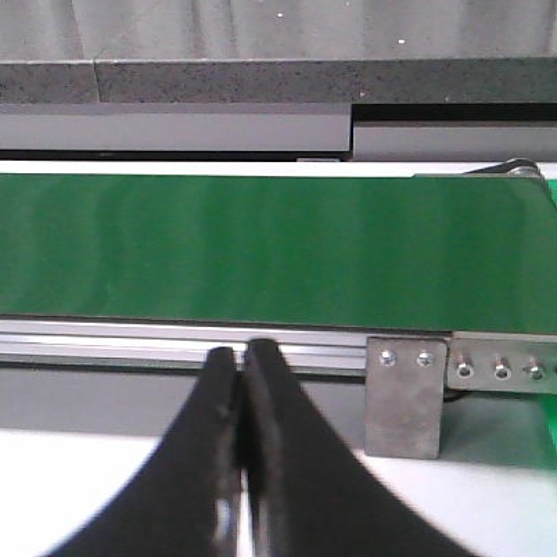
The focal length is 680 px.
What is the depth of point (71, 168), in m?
0.605
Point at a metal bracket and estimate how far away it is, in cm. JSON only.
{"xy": [405, 366], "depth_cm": 28.4}
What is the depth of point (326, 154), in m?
0.575
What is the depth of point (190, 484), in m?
0.074
